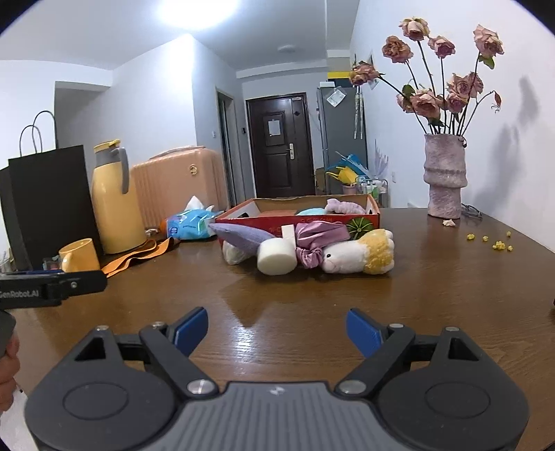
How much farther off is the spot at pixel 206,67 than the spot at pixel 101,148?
2269 mm
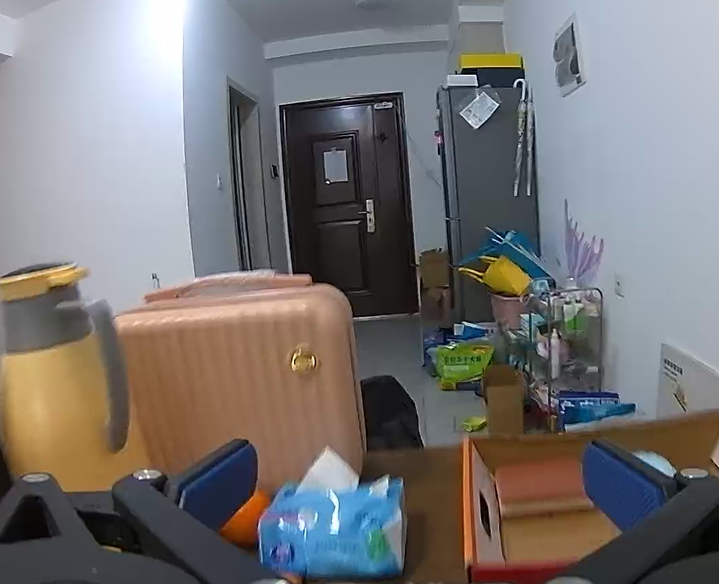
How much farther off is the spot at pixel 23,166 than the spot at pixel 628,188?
1030 mm
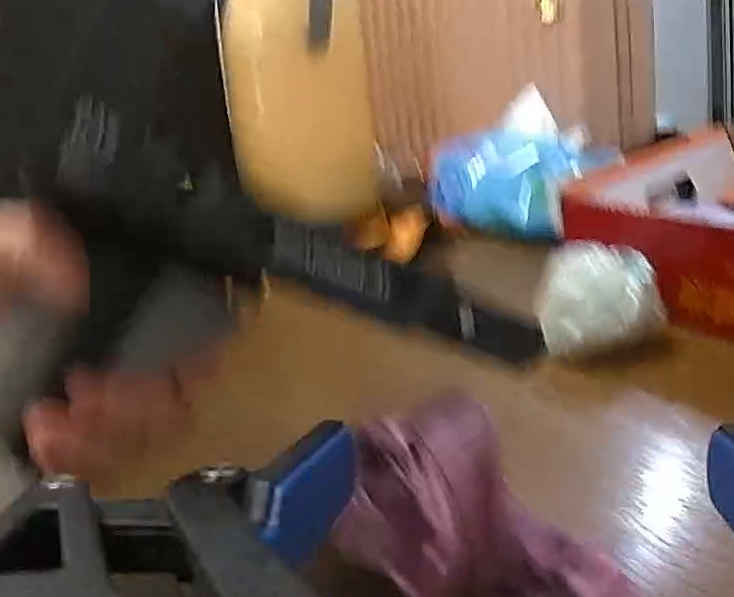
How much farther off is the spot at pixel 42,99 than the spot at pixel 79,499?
488 mm
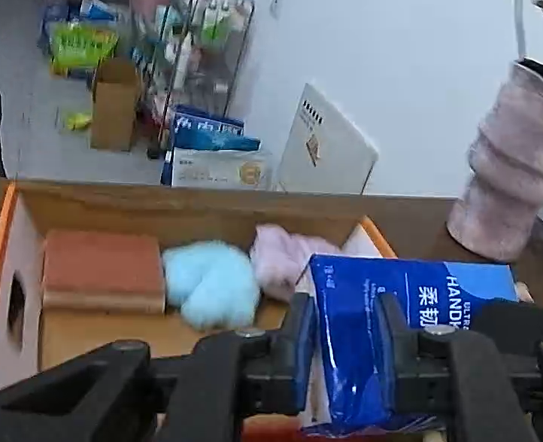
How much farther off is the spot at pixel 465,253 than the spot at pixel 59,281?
269 mm
